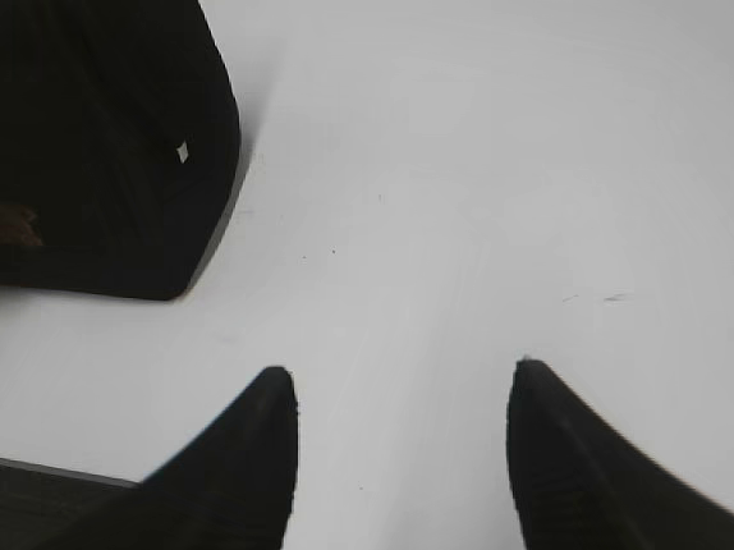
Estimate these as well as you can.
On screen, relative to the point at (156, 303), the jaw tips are lower.
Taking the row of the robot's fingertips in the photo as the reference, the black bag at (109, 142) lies above it.
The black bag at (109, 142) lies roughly 24.4 cm from the fingertips.
